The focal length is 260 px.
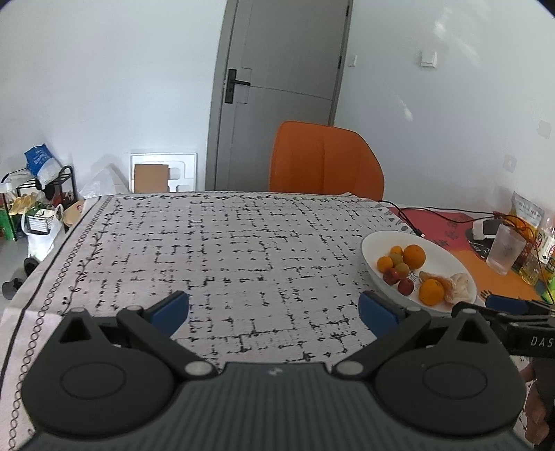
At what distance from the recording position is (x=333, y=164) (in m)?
0.915

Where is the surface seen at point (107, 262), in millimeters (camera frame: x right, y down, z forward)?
(-233, 42, 303)

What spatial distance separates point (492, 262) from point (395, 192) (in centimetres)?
82.6

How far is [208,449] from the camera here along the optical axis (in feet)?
0.111

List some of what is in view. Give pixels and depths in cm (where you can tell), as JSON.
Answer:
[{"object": "clear cup", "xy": [504, 251]}, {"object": "white plate", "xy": [447, 260], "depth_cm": 38.2}]

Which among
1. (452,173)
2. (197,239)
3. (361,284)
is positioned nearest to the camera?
(361,284)

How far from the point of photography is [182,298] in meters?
0.125

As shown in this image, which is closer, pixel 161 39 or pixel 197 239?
pixel 197 239

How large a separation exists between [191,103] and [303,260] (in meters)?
1.507

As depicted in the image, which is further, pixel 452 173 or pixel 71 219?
pixel 71 219

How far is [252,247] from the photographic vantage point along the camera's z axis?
15.10 inches

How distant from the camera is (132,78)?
49.20 inches

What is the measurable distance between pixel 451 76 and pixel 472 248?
0.792 metres

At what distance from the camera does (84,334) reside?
2.70 inches

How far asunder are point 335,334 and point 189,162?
5.311ft

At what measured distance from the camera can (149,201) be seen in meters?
0.484

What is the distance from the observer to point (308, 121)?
1736mm

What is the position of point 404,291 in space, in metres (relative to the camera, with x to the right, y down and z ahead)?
(0.179, 0.082, 0.318)
